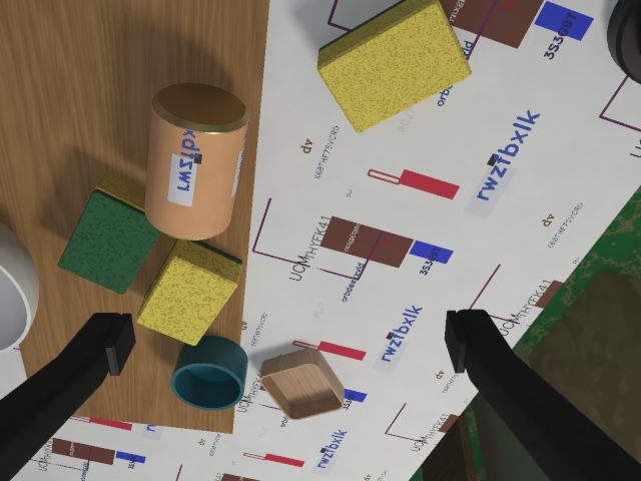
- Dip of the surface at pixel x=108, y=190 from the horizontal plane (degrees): 89
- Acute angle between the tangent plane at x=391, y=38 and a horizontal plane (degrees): 0
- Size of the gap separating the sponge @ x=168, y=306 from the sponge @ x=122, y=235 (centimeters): 2.0
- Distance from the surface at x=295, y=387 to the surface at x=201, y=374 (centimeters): 11.3
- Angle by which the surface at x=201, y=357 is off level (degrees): 88
